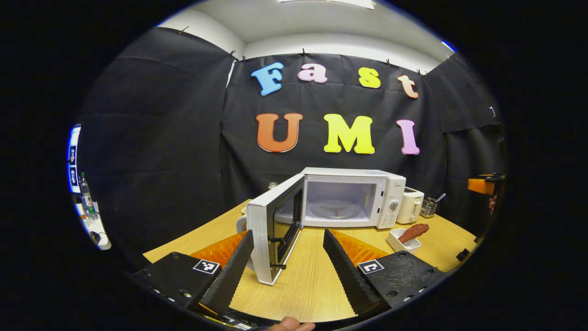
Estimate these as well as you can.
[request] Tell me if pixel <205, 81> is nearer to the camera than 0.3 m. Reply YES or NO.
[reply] NO
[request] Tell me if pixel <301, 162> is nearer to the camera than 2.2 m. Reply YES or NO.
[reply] YES
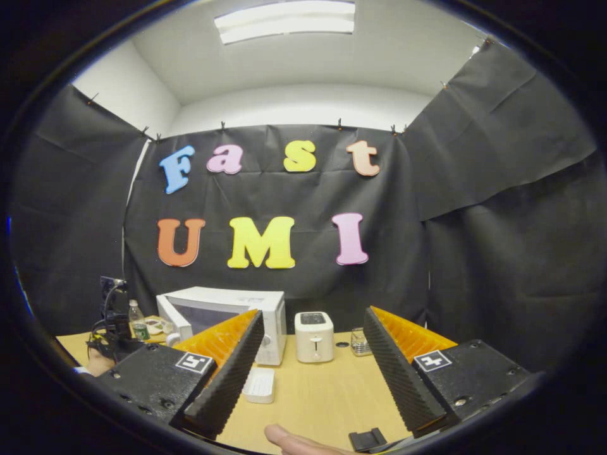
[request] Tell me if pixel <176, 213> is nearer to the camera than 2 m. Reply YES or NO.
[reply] YES
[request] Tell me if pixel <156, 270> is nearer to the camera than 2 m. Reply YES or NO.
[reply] YES
